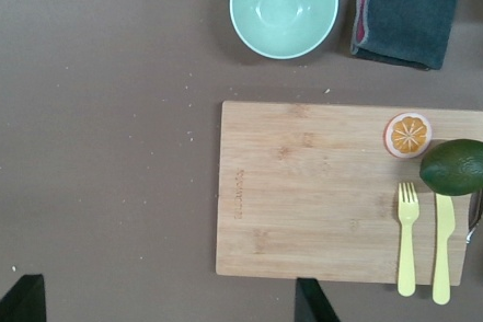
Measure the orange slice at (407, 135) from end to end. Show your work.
Actual size ~ 5.8 cm
Edges: (384, 135), (432, 135)
Size in the image = 432 - 384 = 48 px
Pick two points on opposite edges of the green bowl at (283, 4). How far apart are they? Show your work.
Actual size ~ 11.8 cm
Edges: (230, 3), (337, 3)
Size in the image = 337 - 230 = 107 px
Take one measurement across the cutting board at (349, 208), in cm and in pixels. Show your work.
Actual size ~ 23.7 cm
Edges: (346, 281), (354, 106)
Size in the image = sqrt((354 - 346)**2 + (281 - 106)**2) = 175 px
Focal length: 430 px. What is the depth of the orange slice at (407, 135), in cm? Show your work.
Depth = focal length * actual size / size in the image = 430 * 5.8 / 48 = 52.0 cm
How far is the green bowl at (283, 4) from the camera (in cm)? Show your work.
Depth = focal length * actual size / size in the image = 430 * 11.8 / 107 = 47.4 cm
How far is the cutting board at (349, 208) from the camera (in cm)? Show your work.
Depth = focal length * actual size / size in the image = 430 * 23.7 / 175 = 58.2 cm
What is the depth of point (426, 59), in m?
0.50
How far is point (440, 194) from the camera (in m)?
0.51
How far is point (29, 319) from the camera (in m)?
0.14
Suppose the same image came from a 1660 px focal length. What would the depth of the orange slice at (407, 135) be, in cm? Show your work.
Depth = focal length * actual size / size in the image = 1660 * 5.8 / 48 = 200.6 cm
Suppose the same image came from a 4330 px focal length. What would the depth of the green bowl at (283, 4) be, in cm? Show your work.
Depth = focal length * actual size / size in the image = 4330 * 11.8 / 107 = 477.5 cm
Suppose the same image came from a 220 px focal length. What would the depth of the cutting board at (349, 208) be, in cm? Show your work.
Depth = focal length * actual size / size in the image = 220 * 23.7 / 175 = 29.8 cm
